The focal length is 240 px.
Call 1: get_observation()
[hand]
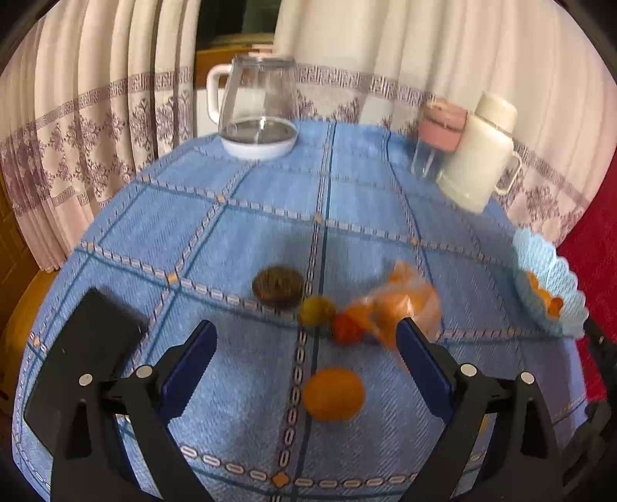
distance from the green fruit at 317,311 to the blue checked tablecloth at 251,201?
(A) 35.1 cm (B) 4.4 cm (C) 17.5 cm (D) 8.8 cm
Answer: (C)
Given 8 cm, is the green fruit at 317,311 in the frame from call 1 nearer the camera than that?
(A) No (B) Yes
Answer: (A)
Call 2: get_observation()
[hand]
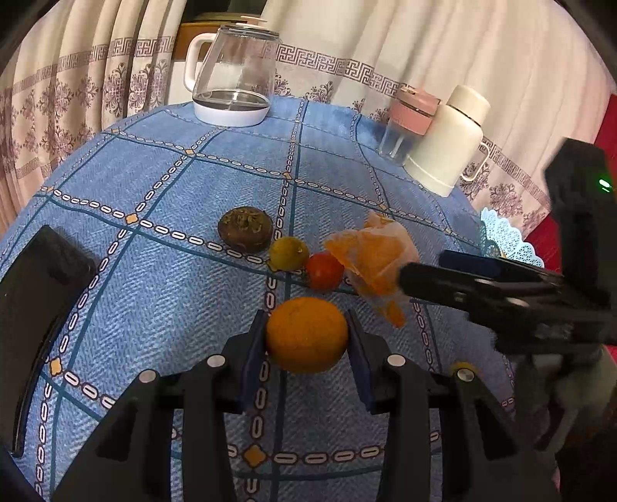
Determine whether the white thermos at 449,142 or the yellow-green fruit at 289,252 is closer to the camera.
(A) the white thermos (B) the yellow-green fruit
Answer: (B)
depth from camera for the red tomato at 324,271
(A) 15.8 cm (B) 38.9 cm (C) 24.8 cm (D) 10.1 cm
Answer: (A)
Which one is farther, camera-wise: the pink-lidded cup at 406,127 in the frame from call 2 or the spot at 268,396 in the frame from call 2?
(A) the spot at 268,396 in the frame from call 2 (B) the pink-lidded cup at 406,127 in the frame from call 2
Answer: (B)
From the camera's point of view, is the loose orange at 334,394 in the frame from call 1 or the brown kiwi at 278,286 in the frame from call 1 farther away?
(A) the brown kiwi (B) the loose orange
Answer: (A)
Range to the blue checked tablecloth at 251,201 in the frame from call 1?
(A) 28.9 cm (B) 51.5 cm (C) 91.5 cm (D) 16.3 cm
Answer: (A)
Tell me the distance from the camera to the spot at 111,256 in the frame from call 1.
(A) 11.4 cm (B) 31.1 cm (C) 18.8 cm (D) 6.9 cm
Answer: (C)
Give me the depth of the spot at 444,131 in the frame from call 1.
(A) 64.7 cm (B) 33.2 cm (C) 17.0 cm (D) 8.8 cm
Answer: (B)
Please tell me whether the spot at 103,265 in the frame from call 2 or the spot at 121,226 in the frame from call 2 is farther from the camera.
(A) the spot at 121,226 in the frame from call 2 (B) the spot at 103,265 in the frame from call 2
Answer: (A)
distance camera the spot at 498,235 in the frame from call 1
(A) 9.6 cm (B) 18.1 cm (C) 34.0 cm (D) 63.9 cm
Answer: (C)
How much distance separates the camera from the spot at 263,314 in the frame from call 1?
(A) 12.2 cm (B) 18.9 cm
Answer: (B)
